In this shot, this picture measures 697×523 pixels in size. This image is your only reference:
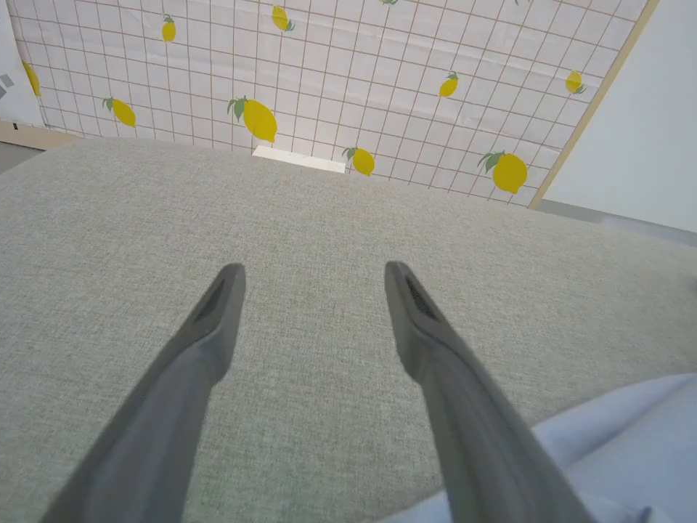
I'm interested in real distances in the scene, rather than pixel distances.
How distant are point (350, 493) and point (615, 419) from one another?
0.134 m

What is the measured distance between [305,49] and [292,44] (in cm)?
2.7

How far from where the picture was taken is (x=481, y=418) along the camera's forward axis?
63 mm

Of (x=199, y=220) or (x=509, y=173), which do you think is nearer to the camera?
(x=199, y=220)

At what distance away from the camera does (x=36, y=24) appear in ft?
2.086

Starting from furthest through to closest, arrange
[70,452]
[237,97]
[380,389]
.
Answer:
[237,97] > [380,389] > [70,452]

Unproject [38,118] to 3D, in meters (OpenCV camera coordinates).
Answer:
(-0.783, -0.364, 0.773)

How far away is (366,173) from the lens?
85.4cm

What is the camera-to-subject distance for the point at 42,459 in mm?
112

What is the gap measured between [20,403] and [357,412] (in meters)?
0.137

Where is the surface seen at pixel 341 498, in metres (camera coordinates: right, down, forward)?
(-0.003, 0.086, 0.130)

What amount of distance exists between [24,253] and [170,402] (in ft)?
0.645

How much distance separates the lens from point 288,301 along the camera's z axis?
0.626 ft

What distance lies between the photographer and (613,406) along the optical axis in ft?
0.609

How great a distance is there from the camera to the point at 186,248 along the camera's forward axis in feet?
0.675

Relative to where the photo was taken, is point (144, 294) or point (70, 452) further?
point (144, 294)

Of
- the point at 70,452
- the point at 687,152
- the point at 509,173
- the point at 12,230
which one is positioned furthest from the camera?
the point at 687,152

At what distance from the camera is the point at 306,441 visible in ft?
0.460

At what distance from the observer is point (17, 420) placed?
11.9 centimetres

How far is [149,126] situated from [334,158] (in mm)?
456

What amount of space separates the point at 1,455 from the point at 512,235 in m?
0.337

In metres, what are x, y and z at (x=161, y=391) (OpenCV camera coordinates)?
(-0.035, 0.025, 0.063)

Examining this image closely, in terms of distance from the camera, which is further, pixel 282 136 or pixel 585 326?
pixel 282 136
